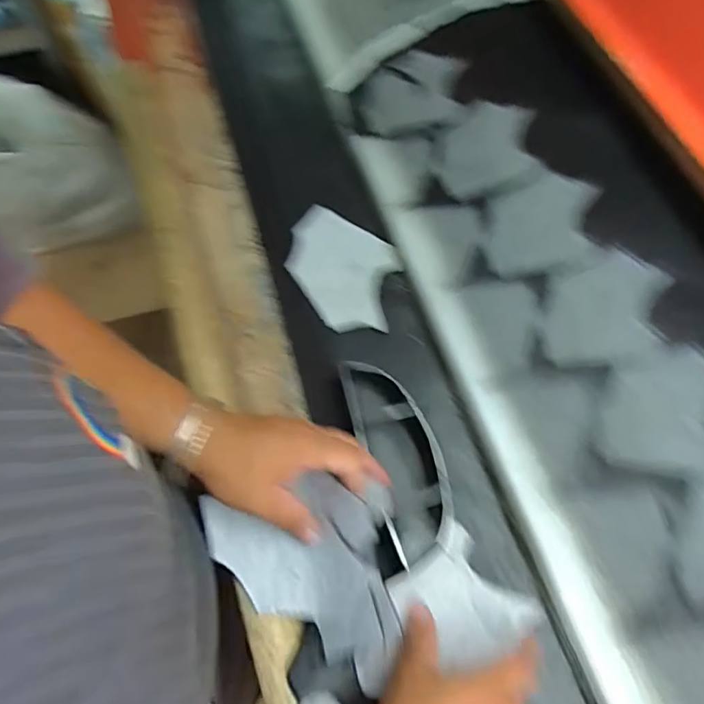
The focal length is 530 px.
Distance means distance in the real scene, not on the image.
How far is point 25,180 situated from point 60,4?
16.03 inches

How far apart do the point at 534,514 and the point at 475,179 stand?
1.122 feet

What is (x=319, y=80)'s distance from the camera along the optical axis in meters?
0.62

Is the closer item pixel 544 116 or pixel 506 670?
pixel 506 670

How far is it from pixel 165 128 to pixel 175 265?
0.611 feet

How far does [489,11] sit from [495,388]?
50.9cm

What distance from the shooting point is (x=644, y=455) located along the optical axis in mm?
447

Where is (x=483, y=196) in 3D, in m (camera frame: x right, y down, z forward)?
(0.140, -0.167, 0.547)

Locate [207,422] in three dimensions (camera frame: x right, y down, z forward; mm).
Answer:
(-102, 49, 386)

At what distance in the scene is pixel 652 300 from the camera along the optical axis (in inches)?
19.58

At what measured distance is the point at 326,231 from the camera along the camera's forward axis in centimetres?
56.7

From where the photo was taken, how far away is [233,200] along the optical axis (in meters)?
0.57

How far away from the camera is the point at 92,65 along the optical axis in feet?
4.33

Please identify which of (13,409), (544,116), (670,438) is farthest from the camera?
(544,116)

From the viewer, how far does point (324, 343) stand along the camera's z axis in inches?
20.54

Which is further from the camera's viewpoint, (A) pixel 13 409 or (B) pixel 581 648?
(B) pixel 581 648

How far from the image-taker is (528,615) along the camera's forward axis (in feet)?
1.43

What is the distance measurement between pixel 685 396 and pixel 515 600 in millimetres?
233

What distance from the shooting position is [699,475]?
0.44 meters

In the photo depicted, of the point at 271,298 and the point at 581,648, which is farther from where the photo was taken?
the point at 271,298

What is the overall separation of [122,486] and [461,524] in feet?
0.91

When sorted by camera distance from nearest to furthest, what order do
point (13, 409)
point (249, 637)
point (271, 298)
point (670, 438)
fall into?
point (13, 409)
point (249, 637)
point (670, 438)
point (271, 298)

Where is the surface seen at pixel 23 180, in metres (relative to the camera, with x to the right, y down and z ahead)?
(-0.786, -0.414, 1.276)
